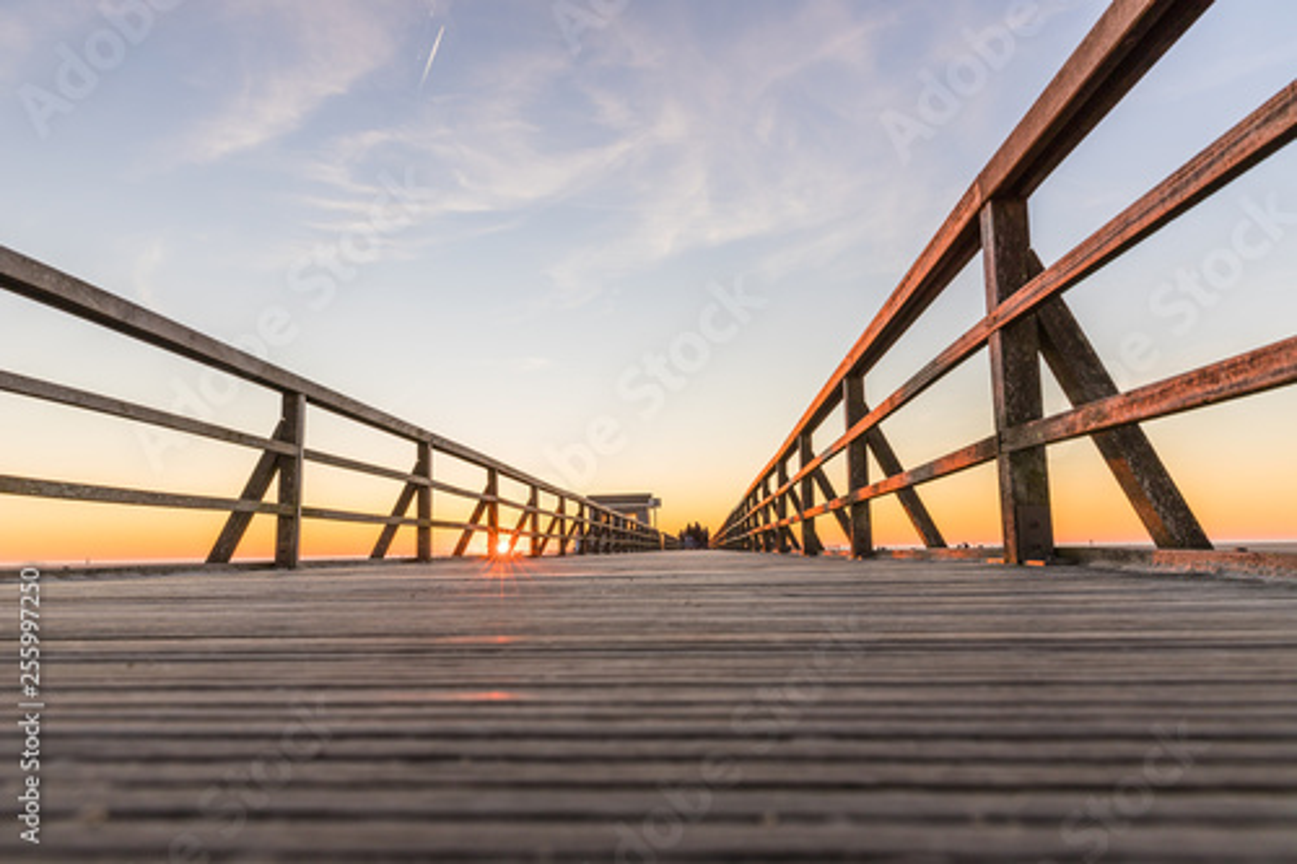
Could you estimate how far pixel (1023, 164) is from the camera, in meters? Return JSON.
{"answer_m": 2.38}
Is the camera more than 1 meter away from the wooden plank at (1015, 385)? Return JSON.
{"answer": true}
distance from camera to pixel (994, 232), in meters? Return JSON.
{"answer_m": 2.54}
